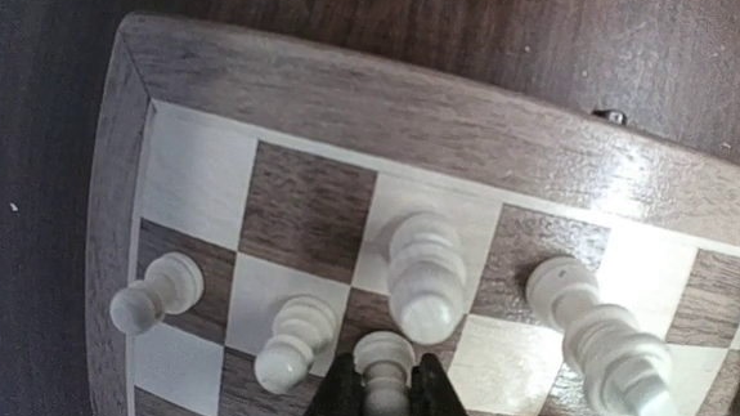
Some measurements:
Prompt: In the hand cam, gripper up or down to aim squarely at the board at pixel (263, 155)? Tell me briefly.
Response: Up in the wrist-cam view.

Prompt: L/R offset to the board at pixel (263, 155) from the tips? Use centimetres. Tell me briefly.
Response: Probably 3.1 centimetres left.

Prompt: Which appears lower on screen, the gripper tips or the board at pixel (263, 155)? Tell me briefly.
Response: In the photo, the gripper tips appear lower than the board at pixel (263, 155).

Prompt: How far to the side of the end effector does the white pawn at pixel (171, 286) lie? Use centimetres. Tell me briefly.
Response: 5.4 centimetres left, more or less.

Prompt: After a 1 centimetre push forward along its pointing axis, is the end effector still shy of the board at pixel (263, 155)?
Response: yes

